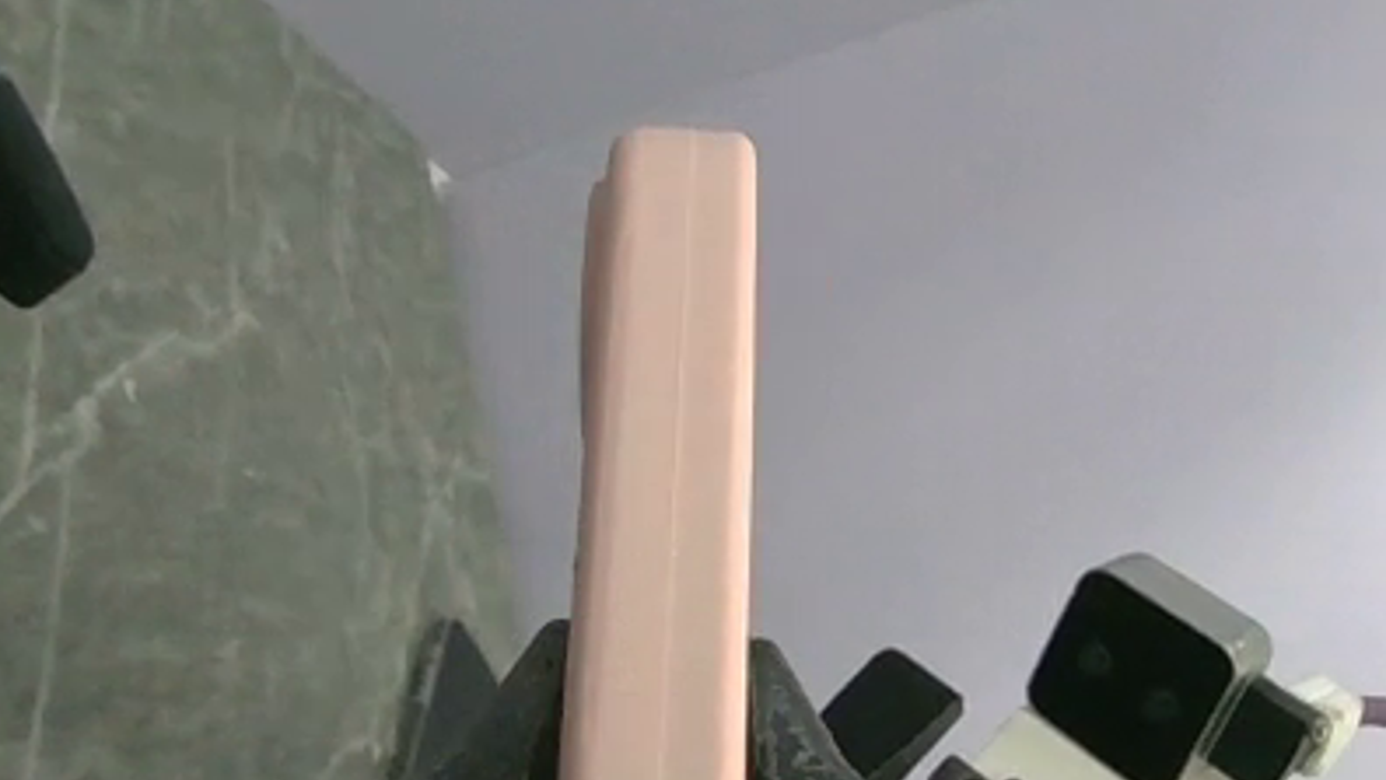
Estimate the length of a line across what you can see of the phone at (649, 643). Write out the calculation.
True span ≈ 1.2 cm
Edges: (573, 641), (748, 647)
Span in pixels = √((748 - 573)² + (647 - 641)²) = 175 px
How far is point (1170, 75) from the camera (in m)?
0.891
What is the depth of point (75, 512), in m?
0.506
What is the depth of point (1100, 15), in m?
0.909
